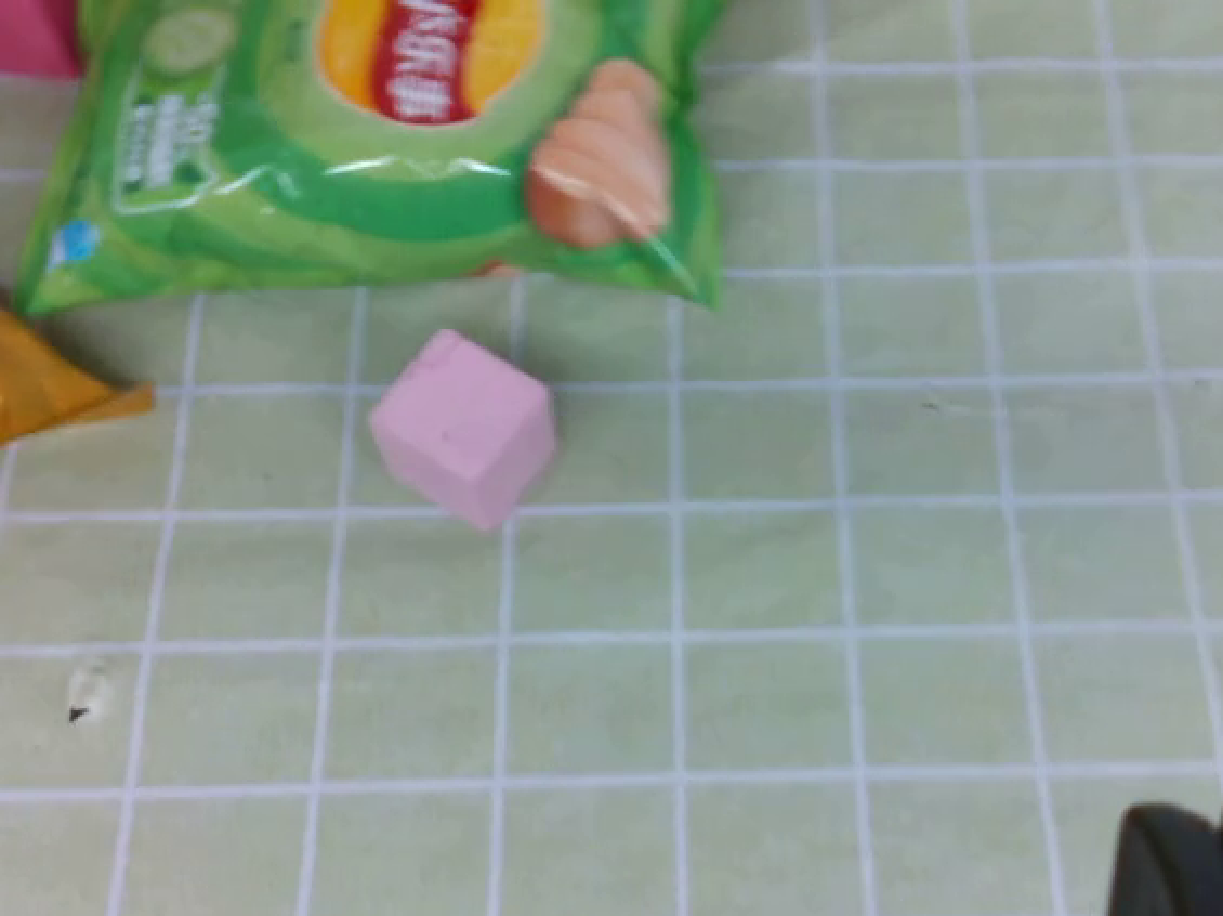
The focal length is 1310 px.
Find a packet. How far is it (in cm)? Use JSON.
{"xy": [256, 141], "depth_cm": 36.5}
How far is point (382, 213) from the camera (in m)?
0.369
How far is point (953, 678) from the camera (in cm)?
36.6
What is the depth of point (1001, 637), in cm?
37.0
